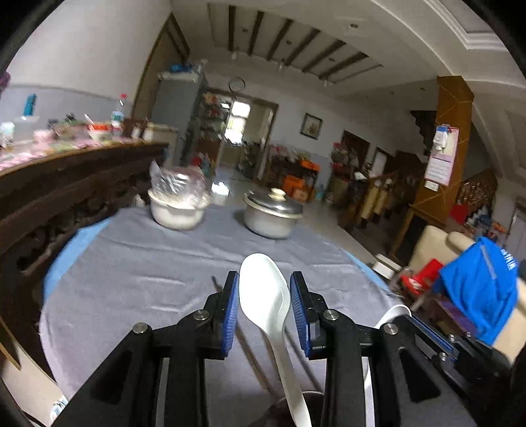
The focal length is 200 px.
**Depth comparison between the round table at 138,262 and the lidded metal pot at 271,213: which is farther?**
Probably the lidded metal pot.

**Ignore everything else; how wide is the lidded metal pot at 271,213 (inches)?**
I'd say 7 inches.

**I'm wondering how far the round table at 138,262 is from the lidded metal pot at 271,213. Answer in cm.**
Estimated: 38 centimetres.

